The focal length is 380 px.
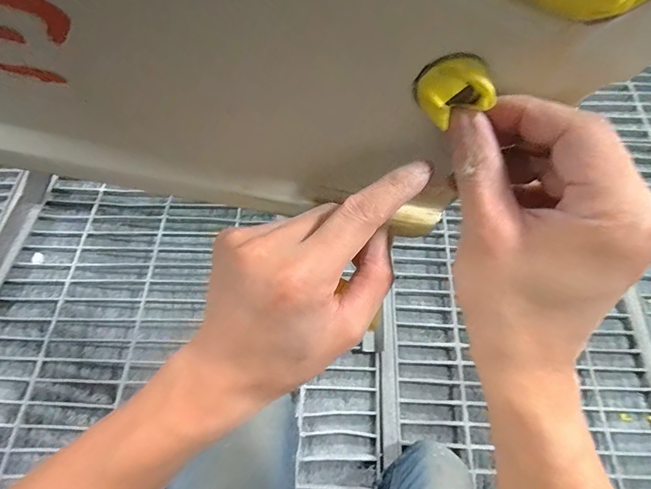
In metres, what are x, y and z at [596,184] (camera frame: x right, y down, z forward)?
(0.097, -0.022, 0.137)

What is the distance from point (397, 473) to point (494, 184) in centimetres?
62.0

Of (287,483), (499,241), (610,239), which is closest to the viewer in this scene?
(610,239)

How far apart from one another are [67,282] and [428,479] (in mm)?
876

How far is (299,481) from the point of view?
732 mm

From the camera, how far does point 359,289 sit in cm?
19.1

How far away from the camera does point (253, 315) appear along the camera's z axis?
0.551ft

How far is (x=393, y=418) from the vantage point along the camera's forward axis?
2.509ft

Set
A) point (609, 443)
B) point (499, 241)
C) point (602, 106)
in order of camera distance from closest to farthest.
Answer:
point (499, 241)
point (609, 443)
point (602, 106)

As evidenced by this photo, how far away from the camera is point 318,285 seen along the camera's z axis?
161 millimetres

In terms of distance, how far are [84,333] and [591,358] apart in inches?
45.08

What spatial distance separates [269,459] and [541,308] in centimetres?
40.2

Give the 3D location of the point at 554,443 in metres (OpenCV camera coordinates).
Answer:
(0.096, 0.083, 0.159)

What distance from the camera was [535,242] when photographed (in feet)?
0.49

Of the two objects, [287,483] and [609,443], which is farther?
[609,443]

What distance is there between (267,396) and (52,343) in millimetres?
890

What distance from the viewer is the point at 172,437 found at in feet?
0.60

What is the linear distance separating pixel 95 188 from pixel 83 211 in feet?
0.23

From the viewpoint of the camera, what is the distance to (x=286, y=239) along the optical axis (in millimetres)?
168

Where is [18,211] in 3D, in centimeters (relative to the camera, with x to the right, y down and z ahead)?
(-76.4, -8.2, 95.1)

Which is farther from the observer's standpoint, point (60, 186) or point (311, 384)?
point (60, 186)

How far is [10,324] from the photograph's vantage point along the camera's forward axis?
87.4cm

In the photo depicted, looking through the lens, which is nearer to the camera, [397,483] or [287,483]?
[287,483]
